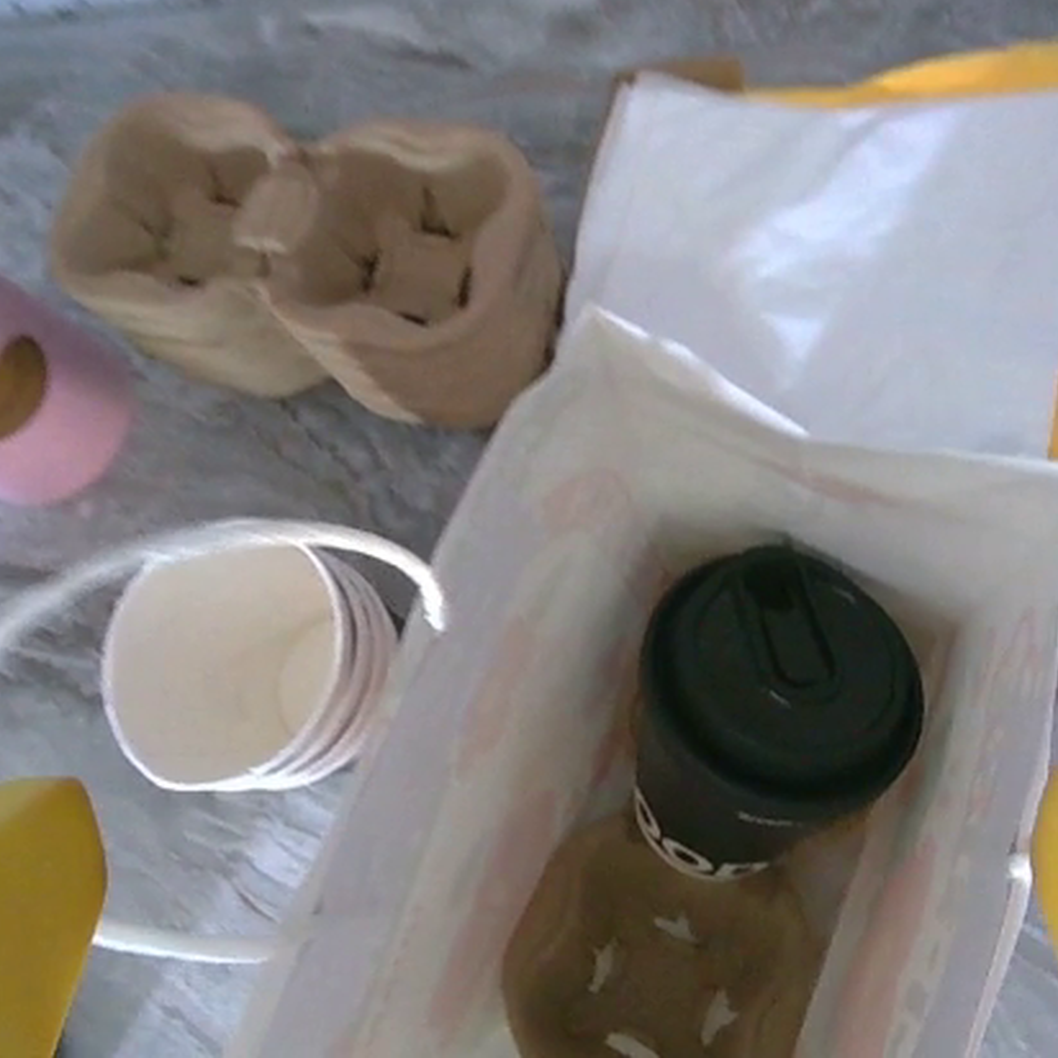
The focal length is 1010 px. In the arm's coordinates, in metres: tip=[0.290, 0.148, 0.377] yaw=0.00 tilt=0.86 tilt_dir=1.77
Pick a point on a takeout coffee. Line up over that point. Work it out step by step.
Takeout coffee: at (784, 684)
Going straight down, the gripper lands at: (748, 847)
Error right in the picture ≈ 0.016 m
Error up in the picture ≈ 0.045 m
Picture right, in the arm's axes = (cos(yaw), sin(yaw)) = (cos(0.00), sin(0.00)) = (1.000, 0.000)
Picture up, in the arm's axes = (-sin(yaw), cos(yaw)) = (0.000, 1.000)
Move = error right × picture right + error up × picture up = 0.016 × (1.000, 0.000) + 0.045 × (0.000, 1.000) = (0.016, 0.045) m
New position = tip + move = (0.290, 0.148) + (0.016, 0.045) = (0.306, 0.193) m
Length of the move = √(0.016² + 0.045²) = 0.048 m
Lined up already (within 0.02 m)? 0.048 ≥ 0.02, so no
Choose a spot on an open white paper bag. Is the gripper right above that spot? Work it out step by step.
Open white paper bag: at (502, 699)
Going straight down, the gripper lands at: (748, 847)
Error right in the picture ≈ -0.061 m
Error up in the picture ≈ 0.039 m
Picture right, in the arm's axes = (cos(yaw), sin(yaw)) = (cos(0.00), sin(0.00)) = (1.000, 0.000)
Picture up, in the arm's axes = (-sin(yaw), cos(yaw)) = (0.000, 1.000)
Move = error right × picture right + error up × picture up = -0.061 × (1.000, 0.000) + 0.039 × (0.000, 1.000) = (-0.061, 0.039) m
New position = tip + move = (0.290, 0.148) + (-0.061, 0.039) = (0.229, 0.187) m
Length of the move = √((-0.061)² + 0.039²) = 0.072 m
Lined up (within 0.02 m)? 0.072 ≥ 0.02, so no
